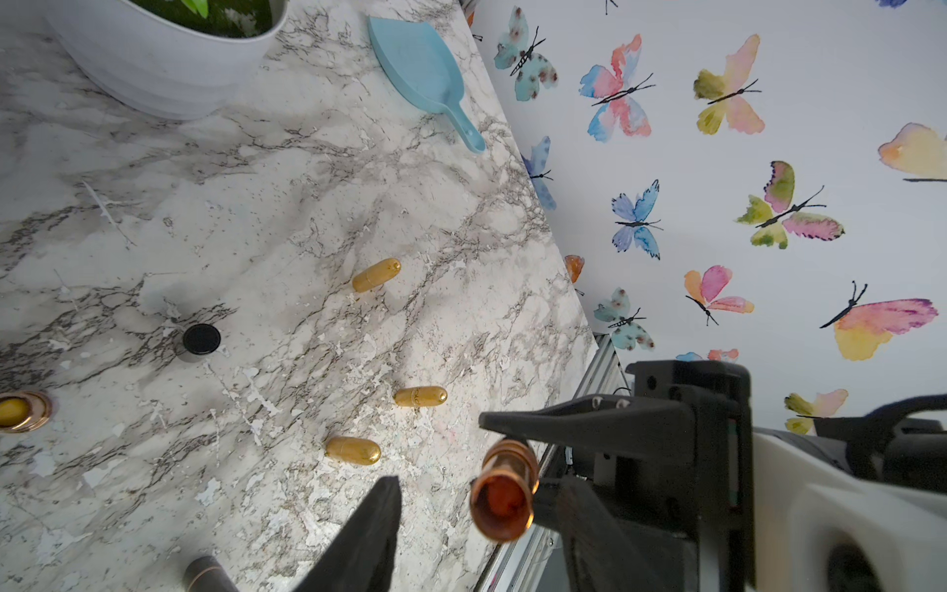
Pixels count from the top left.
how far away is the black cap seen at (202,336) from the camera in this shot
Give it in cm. approx. 21.6 cm
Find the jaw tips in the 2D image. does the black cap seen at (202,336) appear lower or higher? higher
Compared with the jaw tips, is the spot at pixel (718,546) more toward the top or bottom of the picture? bottom
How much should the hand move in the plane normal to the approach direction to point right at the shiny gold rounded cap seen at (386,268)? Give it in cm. left by 8.5 cm; down by 2.5 cm
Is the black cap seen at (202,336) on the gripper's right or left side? left
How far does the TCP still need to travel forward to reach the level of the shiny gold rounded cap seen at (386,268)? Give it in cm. approx. 22.6 cm
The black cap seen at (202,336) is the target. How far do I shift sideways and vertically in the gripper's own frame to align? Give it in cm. left by 18.0 cm; down by 2.8 cm
